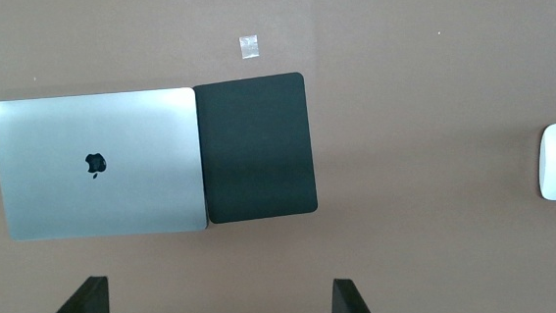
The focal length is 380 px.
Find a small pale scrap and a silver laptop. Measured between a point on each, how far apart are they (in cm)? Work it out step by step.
Small pale scrap: pixel (249, 48), depth ≈ 53.3 cm
Silver laptop: pixel (103, 164), depth ≈ 54.5 cm
Offset in the image plane ≈ 26.6 cm
Depth offset = 54.5 - 53.3 = 1.2 cm
Distance = √(offset in the image plane² + depth offset²) = √(26.6² + 1.2²) = 26.6 cm
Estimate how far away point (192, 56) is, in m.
0.54
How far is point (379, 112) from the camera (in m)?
0.54
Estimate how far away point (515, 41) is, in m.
0.52
